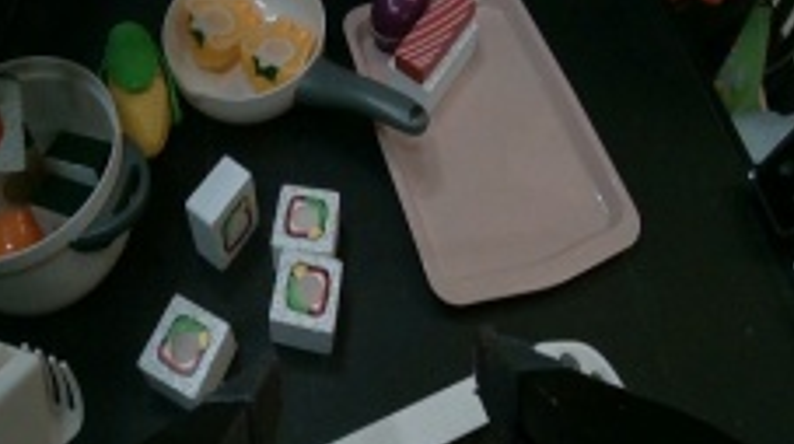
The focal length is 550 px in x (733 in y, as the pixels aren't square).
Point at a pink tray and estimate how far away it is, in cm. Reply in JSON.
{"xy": [522, 145], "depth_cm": 42.4}
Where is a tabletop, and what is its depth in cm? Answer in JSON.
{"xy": [673, 267], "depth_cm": 38.9}
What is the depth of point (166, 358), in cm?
32.2
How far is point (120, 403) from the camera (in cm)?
33.0
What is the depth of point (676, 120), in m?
0.444
